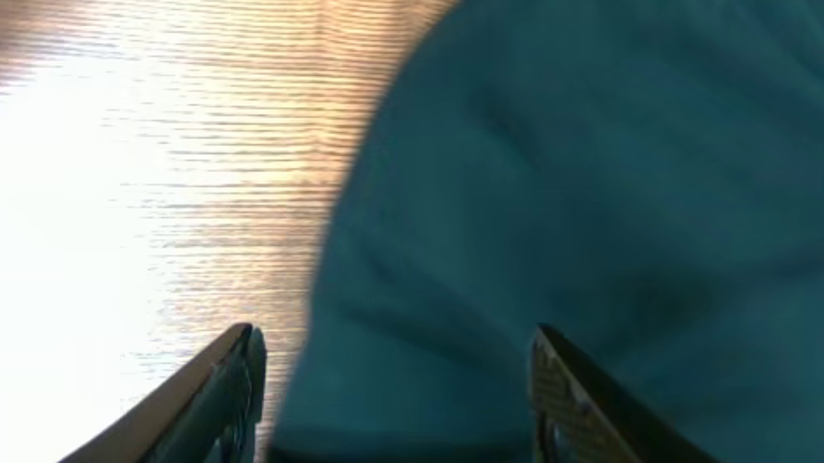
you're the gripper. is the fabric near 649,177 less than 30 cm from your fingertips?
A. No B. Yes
B.
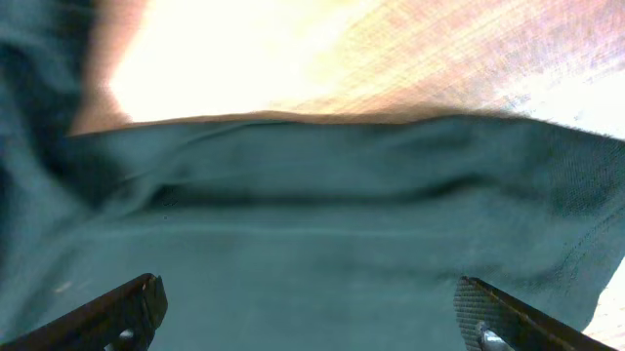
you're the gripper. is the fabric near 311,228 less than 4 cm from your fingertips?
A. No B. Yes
A.
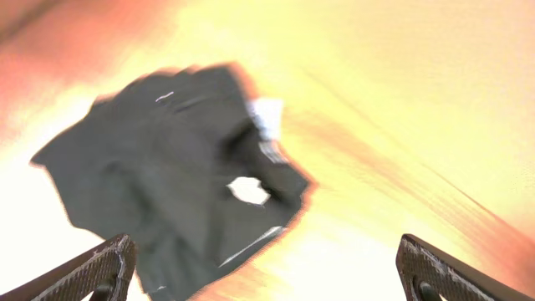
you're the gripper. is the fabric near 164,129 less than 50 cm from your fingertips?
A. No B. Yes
B.
